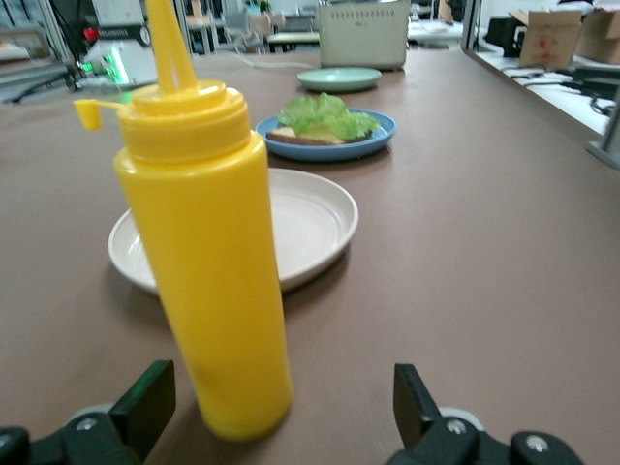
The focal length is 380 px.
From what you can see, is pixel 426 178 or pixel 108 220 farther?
pixel 426 178

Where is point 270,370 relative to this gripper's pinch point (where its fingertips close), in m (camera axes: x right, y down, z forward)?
(-0.008, 0.003, 0.007)

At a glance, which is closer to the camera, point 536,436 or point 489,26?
point 536,436

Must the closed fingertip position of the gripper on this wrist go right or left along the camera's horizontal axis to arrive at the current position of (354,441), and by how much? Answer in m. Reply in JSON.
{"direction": "right", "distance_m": 0.030}

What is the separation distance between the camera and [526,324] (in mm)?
231

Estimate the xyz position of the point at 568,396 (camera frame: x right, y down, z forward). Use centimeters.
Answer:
(13.0, 8.3, 18.9)

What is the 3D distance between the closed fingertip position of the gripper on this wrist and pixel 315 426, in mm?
41

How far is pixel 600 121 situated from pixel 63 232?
2.415 ft

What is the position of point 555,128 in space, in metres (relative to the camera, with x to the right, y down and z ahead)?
(0.360, -0.156, 0.549)

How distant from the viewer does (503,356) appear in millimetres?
211

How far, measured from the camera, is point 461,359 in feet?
0.691

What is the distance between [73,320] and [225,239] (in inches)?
7.43

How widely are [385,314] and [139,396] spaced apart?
16.0 centimetres

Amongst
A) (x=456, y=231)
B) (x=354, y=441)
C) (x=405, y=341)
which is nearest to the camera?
(x=354, y=441)

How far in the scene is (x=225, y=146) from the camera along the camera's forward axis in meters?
0.115

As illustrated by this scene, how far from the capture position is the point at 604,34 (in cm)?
94.9

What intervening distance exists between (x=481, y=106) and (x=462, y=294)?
53.1 centimetres

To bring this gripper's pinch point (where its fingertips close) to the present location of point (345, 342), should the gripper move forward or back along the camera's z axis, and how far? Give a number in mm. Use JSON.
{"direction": "forward", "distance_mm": 61}

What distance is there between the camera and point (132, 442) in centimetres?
11.5

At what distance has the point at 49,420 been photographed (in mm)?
189

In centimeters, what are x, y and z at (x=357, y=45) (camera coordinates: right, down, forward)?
(11.8, -48.8, 96.2)

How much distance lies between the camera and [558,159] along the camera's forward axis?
454 mm

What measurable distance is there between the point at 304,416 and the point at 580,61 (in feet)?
3.976

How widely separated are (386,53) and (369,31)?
0.069 meters

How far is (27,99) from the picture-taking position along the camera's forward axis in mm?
890

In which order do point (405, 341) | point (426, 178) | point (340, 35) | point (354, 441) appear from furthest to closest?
point (340, 35)
point (426, 178)
point (405, 341)
point (354, 441)

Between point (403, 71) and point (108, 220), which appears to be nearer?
point (108, 220)
